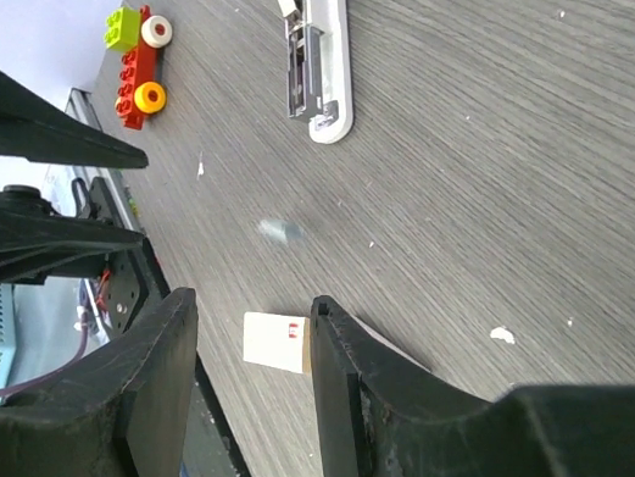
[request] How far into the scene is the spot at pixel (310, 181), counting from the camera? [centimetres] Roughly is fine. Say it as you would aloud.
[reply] Thirty-two centimetres
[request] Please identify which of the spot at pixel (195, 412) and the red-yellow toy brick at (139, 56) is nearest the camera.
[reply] The spot at pixel (195, 412)
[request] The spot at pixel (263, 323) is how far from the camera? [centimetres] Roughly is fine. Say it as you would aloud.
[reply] Thirty-two centimetres
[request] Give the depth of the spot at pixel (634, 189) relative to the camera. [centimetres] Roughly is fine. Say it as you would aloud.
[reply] Twenty centimetres
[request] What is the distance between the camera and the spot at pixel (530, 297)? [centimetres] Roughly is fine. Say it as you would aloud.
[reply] Twenty-two centimetres
